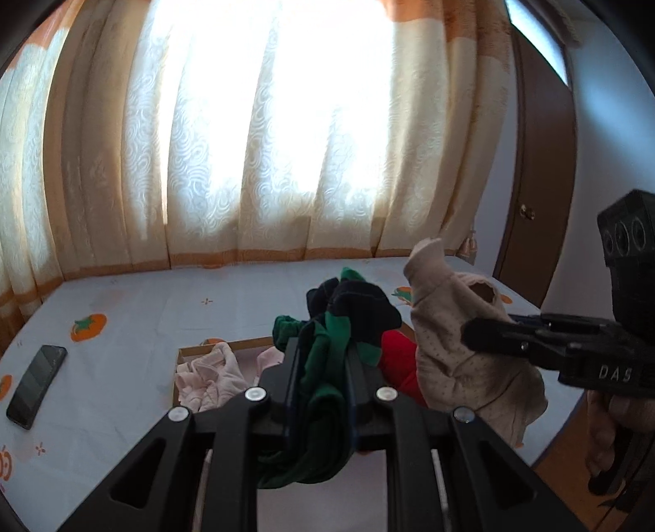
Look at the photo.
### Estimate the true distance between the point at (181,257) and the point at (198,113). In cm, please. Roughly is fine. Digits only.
30

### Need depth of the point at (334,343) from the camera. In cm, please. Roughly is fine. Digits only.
10

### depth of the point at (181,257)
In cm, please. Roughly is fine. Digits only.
49

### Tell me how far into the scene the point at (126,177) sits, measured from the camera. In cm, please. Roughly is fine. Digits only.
36

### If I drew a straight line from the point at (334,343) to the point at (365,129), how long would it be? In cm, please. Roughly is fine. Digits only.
52

